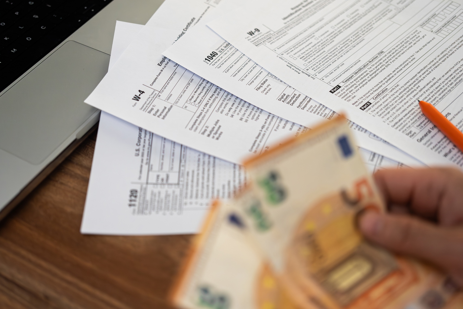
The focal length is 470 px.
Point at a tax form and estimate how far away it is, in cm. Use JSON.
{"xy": [157, 176], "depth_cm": 39.1}
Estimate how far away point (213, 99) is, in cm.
44.0
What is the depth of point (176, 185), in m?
0.386
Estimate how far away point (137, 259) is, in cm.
35.7
